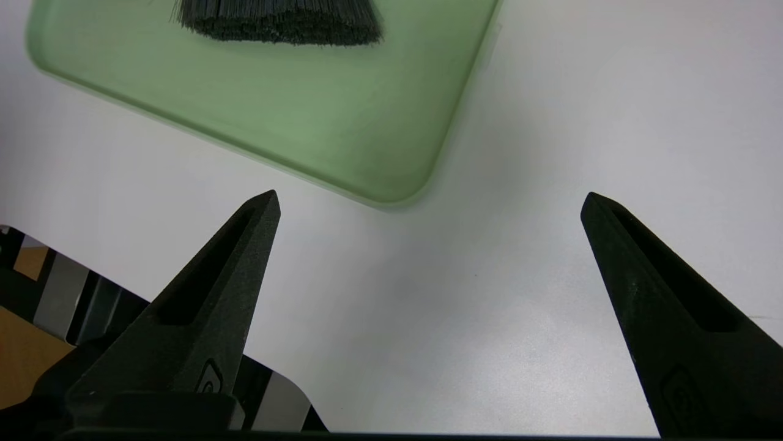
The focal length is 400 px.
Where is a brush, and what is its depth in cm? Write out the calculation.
Pixel: (297, 22)
Edge pixels: (180, 22), (378, 22)
Span in pixels = 378 - 180 = 198 px
Real span: about 14.1 cm
Distance = focal length * real span / span in pixels = 400 * 14.1 / 198 = 28.5 cm
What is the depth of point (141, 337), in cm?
7.0
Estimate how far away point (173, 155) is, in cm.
31.7
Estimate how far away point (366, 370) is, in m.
0.28
